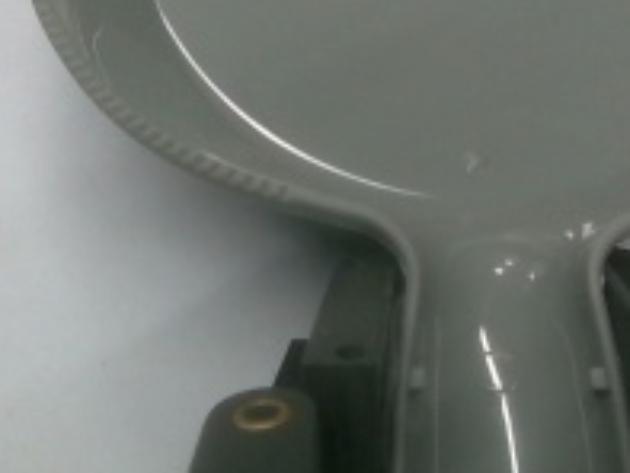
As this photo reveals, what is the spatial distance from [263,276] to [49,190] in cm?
5.1

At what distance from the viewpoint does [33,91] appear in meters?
0.167

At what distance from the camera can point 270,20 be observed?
0.551ft

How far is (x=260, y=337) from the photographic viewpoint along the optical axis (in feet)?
0.433

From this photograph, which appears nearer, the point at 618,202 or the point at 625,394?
the point at 625,394

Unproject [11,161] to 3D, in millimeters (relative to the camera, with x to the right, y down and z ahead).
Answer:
(-63, -16, 159)

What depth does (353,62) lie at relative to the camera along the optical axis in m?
0.158

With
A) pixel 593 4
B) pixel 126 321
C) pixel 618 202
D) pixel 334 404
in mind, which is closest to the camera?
pixel 334 404

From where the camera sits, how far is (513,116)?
0.142 metres

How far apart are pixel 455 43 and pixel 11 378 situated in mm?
115

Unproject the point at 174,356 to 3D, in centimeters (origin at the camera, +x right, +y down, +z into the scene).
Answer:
(-2.5, 2.2, 13.3)

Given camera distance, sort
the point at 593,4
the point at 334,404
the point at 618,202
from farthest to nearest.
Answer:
the point at 593,4 → the point at 618,202 → the point at 334,404

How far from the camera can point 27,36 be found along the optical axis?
17.6 centimetres

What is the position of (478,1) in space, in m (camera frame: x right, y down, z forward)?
(0.039, -0.056, 0.163)

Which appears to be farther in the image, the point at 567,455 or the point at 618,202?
the point at 618,202

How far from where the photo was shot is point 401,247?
0.094 m

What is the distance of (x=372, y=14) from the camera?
165mm

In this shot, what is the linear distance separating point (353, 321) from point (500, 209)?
0.051 meters

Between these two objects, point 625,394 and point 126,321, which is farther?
point 126,321

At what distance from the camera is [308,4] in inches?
6.65

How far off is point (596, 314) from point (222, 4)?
4.86 inches

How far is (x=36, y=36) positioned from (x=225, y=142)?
7.1 centimetres

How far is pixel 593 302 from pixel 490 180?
0.162 ft
